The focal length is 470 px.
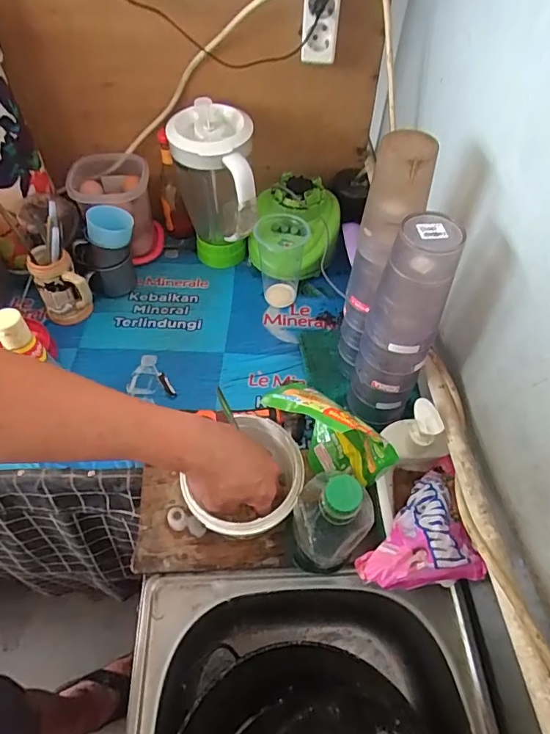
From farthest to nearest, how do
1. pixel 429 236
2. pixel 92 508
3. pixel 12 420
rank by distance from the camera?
pixel 92 508 → pixel 429 236 → pixel 12 420

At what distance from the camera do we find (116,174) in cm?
91.6

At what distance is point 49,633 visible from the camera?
1220mm

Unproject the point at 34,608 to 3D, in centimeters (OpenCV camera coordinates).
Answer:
(-63.0, 63.4, 123.4)

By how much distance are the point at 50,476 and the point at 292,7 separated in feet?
2.478

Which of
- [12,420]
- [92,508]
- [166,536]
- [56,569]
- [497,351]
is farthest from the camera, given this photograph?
[56,569]

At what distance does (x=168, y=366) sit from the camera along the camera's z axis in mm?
779

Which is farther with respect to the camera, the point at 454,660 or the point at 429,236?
the point at 454,660

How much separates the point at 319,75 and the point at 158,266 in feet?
1.458

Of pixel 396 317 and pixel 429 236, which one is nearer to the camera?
pixel 429 236

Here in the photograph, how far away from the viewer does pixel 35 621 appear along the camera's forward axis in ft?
4.017

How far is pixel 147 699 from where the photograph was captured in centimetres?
52.8

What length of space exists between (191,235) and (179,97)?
9.85 inches

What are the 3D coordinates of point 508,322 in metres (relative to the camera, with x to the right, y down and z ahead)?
(0.245, -0.046, 0.493)

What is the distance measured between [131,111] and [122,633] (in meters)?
1.237

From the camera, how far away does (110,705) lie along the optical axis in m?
1.011

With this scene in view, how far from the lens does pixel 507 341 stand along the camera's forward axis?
493 millimetres

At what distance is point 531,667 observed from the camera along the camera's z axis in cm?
38.8

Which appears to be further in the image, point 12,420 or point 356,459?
point 356,459

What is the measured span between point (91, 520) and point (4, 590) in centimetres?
70.8

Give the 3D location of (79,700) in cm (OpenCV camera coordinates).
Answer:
(-41.7, 71.2, 100.5)

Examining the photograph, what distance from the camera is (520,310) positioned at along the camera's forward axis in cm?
47.4

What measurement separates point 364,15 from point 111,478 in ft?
2.541
